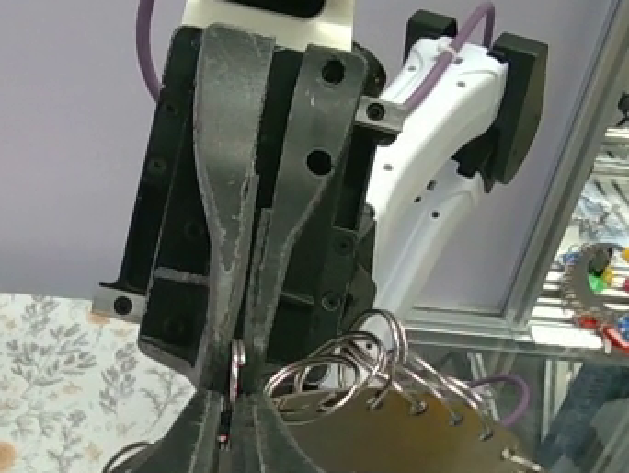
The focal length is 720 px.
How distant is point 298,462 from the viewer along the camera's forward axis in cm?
10.0

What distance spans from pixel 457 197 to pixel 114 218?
0.434 meters

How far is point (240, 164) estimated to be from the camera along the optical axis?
193 millimetres

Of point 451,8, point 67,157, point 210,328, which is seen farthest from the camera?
point 67,157

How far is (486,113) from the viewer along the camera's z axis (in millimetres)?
498

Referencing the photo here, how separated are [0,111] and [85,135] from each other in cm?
9.2

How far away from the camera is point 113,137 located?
772 millimetres

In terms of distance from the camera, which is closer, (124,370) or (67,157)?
(124,370)

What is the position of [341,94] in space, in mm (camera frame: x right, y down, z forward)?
(7, -41, 216)

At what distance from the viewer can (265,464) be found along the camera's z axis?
97 mm

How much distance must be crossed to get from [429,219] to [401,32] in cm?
25.7

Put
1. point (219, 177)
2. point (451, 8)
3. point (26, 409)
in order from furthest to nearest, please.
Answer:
point (451, 8) → point (26, 409) → point (219, 177)

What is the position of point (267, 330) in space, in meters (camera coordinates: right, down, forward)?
(-0.010, 0.020, 0.152)

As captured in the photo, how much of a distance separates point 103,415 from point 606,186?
0.915 metres

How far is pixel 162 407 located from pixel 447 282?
377 mm

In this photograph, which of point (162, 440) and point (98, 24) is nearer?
point (162, 440)

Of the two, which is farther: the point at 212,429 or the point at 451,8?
the point at 451,8

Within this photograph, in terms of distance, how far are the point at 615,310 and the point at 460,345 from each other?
218 millimetres

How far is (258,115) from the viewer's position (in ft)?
0.671

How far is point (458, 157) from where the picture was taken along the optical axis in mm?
537

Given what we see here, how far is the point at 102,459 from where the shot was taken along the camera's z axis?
2.074 feet

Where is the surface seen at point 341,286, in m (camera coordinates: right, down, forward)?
(0.008, 0.016, 0.226)

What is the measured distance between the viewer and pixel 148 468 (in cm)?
9.4
